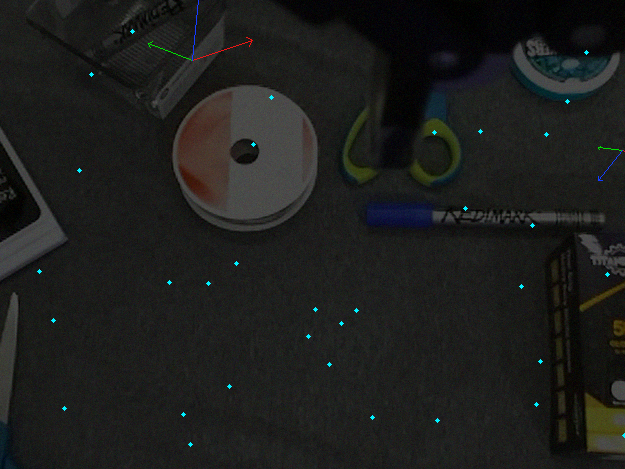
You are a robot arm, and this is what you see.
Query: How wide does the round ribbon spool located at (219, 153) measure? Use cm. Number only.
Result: 10.1
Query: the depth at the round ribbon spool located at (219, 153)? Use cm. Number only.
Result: 56.2
